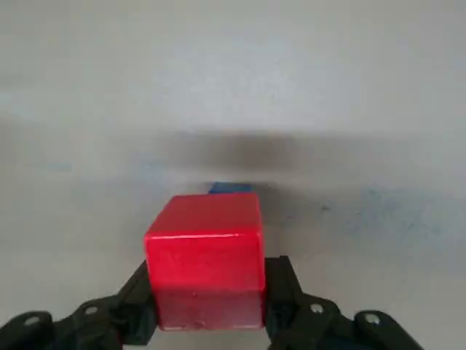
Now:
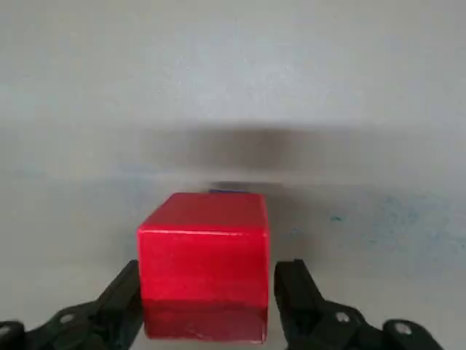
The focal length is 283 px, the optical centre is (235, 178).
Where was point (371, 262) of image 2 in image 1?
[355, 248]
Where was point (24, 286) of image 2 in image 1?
[48, 267]
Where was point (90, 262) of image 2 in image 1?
[108, 245]
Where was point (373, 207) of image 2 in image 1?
[357, 199]
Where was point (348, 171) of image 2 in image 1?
[335, 168]
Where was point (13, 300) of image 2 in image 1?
[38, 279]
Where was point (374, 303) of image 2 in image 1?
[358, 284]
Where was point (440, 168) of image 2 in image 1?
[414, 166]
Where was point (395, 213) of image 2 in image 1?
[376, 204]
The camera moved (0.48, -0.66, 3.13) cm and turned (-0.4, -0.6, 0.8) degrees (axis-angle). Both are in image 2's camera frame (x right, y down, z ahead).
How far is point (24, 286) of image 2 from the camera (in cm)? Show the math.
In image 1: (48, 267)
Lens distortion: small
Corrected for the turn = (48, 267) rotated by (0.4, 0.6, -0.8) degrees = (54, 267)
Parallax in x = 54 - 24 = 30 px
Pixels from centre = 54 - 235 = -181 px
Depth = (focal length · move right - pixels from centre · move ahead) / parallax = (283 · 0.48 - (-181) · 3.13) / 30 = (135.84 - (-566.53)) / 30 = 702.37 / 30 = 23.4 cm
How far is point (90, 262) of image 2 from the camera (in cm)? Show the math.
In image 1: (108, 245)
Lens distortion: small
Corrected for the turn = (108, 245) rotated by (0.4, 0.6, -0.8) degrees = (113, 244)
Parallax in x = 113 - 90 = 23 px
Pixels from centre = 113 - 235 = -122 px
Depth = (focal length · move right - pixels from centre · move ahead) / parallax = (283 · 0.48 - (-122) · 3.13) / 23 = (135.84 - (-381.86)) / 23 = 517.7 / 23 = 22.5 cm
